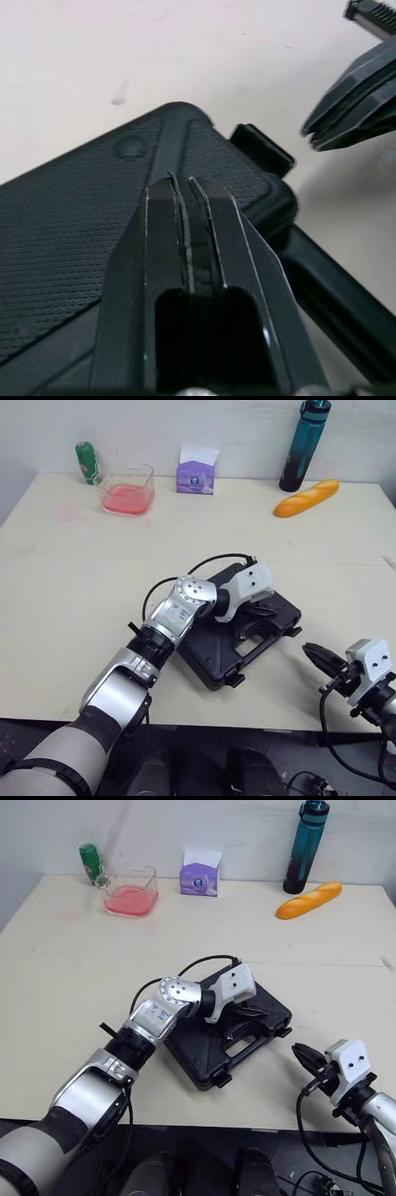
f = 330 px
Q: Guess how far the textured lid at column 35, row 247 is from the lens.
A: 94 mm
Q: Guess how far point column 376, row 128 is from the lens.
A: 140 mm
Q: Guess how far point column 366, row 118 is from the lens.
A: 136 mm
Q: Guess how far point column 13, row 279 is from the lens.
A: 88 mm
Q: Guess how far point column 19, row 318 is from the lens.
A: 82 mm
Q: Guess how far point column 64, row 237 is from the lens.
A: 96 mm
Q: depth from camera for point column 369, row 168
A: 190 mm
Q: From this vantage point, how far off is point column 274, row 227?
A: 102 mm
